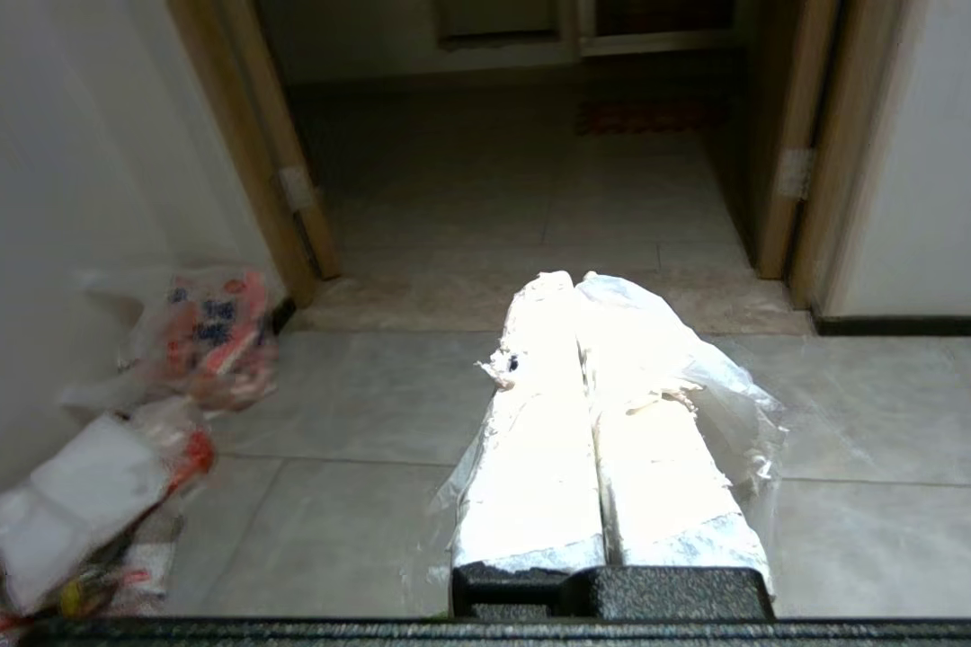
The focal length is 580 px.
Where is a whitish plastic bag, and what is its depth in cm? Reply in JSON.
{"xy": [197, 351], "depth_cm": 106.8}
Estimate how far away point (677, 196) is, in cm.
169.9
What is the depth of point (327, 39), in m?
2.714
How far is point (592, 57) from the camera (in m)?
2.615
